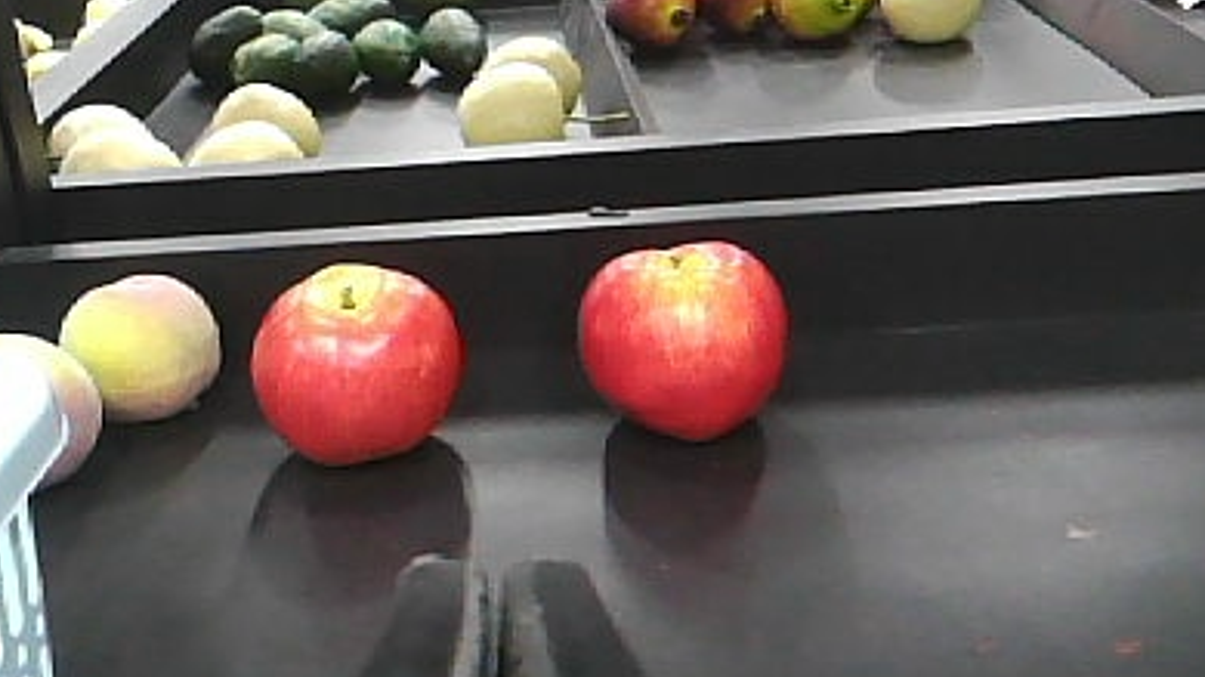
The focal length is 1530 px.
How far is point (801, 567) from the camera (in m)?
0.623
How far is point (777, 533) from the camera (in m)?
0.650
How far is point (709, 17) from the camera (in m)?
1.416
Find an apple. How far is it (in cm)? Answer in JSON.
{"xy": [356, 353], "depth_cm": 69.5}
